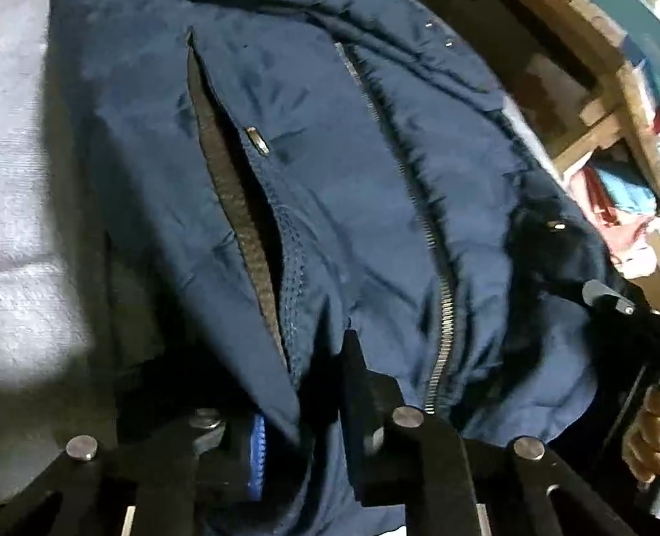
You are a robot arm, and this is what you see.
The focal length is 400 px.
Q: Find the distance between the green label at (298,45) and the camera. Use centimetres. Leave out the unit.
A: green label not found
Q: Which is closest to the camera between the spot at (95,221) and the spot at (45,495)?
A: spot at (45,495)
Q: At which pixel can you see the navy blue padded jacket, and how far away, in centimetres?
A: (314,132), 22.9 cm
